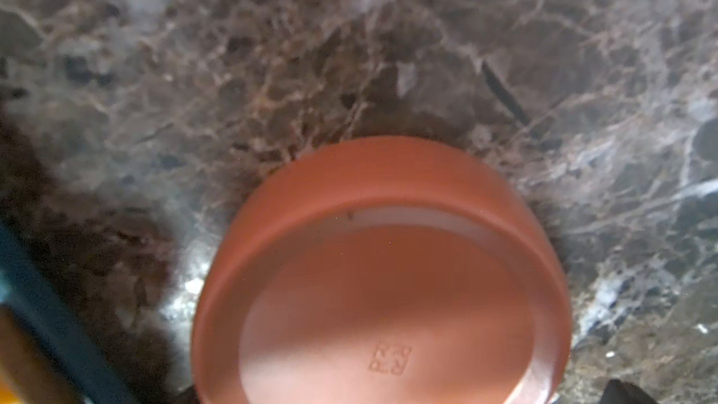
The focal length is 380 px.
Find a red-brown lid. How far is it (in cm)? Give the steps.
Position in the image: (382, 336)
Edge pixels: (214, 262), (559, 377)
Size in pixels = √((559 - 214)² + (377 - 262)²) = 364 px
True size ≈ 7.4 cm
Depth = focal length × true size / size in pixels = 380 × 7.4 / 364 = 7.7 cm
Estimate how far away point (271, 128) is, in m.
0.079
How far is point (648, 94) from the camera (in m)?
0.085
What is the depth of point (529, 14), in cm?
7.6
